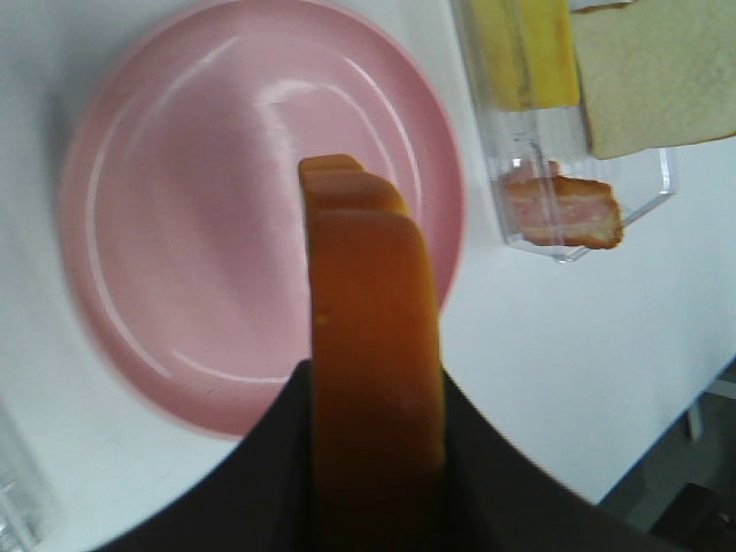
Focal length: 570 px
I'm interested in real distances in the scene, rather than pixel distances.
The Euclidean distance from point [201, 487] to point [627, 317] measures 47.7 centimeters.
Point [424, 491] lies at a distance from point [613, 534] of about 2.6 centimeters.
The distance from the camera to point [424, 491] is 7.9 centimeters.
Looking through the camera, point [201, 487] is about 7.3 centimeters away.
